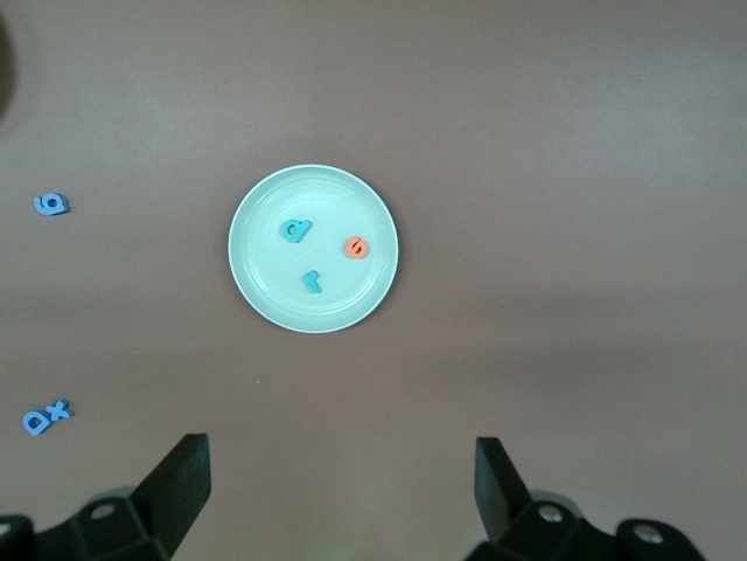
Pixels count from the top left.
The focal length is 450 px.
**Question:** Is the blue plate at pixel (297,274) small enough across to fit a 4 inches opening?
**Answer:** No

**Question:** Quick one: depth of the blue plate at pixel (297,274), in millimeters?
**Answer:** The range from the camera to the blue plate at pixel (297,274) is 552 millimeters.

